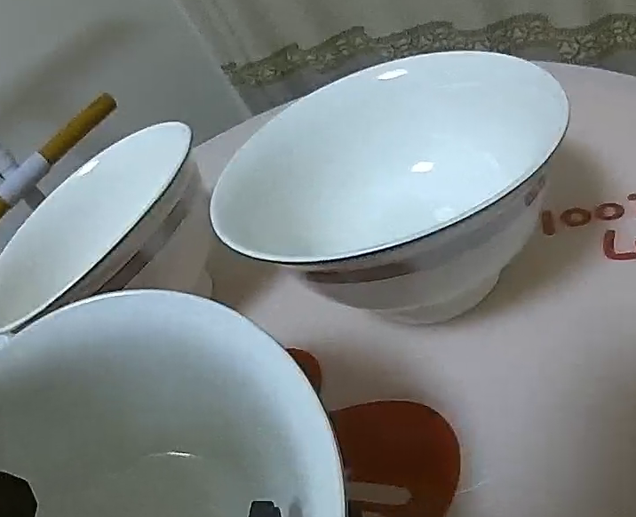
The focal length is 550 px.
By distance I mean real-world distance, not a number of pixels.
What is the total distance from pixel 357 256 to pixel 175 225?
10.2 centimetres

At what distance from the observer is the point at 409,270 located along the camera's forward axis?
137 millimetres

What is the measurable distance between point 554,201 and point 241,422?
14.8 cm

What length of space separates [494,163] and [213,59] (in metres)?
1.720

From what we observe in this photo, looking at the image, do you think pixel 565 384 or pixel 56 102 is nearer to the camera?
pixel 565 384

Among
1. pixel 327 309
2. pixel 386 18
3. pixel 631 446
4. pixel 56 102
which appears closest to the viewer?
pixel 631 446

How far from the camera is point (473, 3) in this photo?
1.031 metres

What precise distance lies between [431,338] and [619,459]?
76 mm

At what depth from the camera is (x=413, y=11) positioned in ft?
3.728

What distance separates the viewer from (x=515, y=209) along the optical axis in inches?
5.23

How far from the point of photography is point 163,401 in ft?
0.491

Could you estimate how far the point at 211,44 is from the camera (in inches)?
61.30

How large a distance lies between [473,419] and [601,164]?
12.9cm

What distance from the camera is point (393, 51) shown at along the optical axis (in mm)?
1259

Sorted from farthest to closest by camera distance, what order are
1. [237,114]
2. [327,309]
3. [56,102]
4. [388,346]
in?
[237,114]
[56,102]
[327,309]
[388,346]

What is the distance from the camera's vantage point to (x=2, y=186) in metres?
1.098

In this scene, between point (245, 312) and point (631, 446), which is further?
point (245, 312)

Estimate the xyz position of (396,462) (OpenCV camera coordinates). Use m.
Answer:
(0.024, 0.059, 0.152)

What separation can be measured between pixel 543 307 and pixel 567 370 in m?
0.027

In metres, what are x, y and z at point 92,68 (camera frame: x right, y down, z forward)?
(-0.650, -0.595, 1.469)

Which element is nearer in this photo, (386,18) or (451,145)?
(451,145)

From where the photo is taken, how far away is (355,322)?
0.202 m

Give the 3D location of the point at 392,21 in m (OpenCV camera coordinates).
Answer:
(0.172, -0.563, 1.193)
